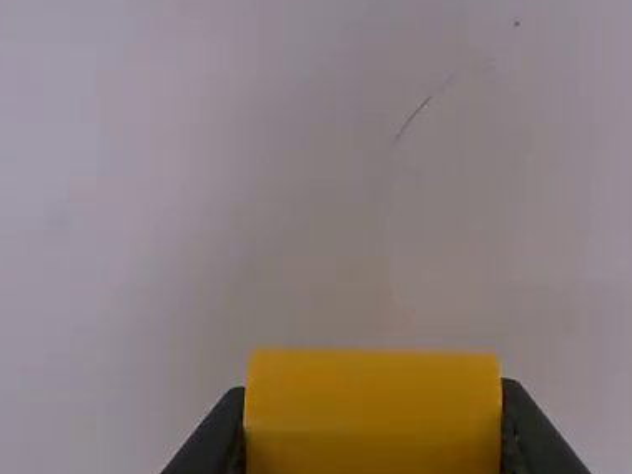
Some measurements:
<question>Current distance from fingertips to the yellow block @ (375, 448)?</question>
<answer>0.014 meters.</answer>
